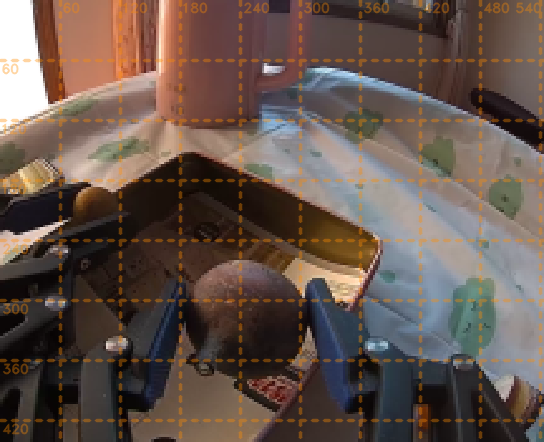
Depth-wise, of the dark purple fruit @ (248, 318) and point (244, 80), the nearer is the dark purple fruit @ (248, 318).
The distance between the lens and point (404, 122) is 0.316 meters.
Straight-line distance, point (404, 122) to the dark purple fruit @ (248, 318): 0.309 meters.
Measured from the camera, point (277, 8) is 0.992 meters away.
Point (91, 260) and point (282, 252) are 0.124 meters apart.
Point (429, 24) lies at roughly 1.514 meters from the camera.
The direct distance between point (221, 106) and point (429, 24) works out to 1.999 meters.
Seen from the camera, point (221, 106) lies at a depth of 0.330 meters.
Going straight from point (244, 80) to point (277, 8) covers 0.953 meters.
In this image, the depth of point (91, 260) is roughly 0.109 meters.
